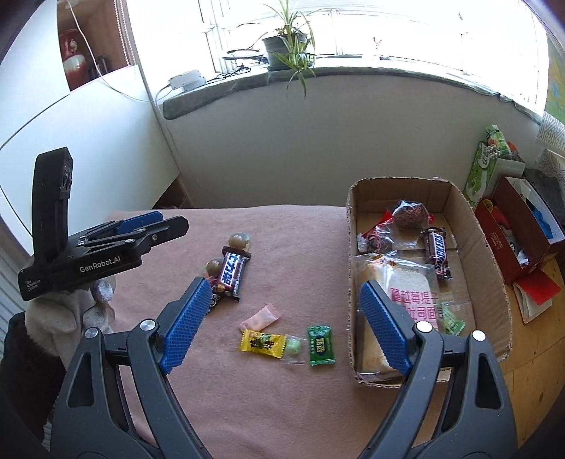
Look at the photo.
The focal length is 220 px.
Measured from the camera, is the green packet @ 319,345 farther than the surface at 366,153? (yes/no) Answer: no
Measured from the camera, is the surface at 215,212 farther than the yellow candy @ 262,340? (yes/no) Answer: yes
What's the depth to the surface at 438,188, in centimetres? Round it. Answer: 27 centimetres
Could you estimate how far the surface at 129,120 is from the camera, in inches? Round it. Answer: 21 inches
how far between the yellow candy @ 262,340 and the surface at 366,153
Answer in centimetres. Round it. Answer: 64 centimetres
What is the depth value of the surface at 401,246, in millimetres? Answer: 262 millimetres
